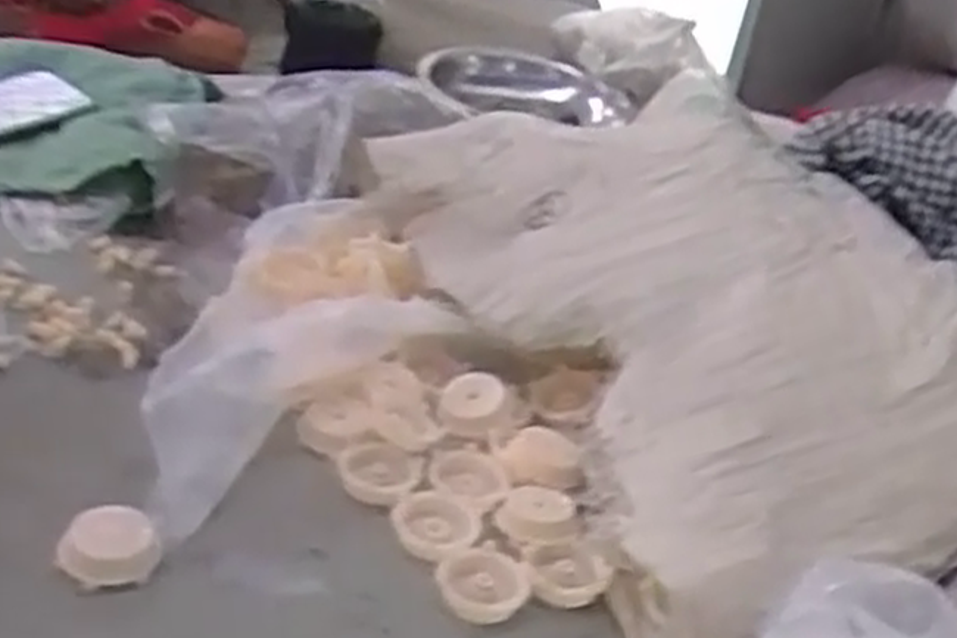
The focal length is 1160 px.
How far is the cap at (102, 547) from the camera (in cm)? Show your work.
Endpoints: (55, 551), (162, 551)
Physical span ≈ 6.0 cm
Apparent span = 162 - 55 = 107 px
Distance = focal length * physical span / apparent span = 1160 * 6.0 / 107 = 65.0 cm
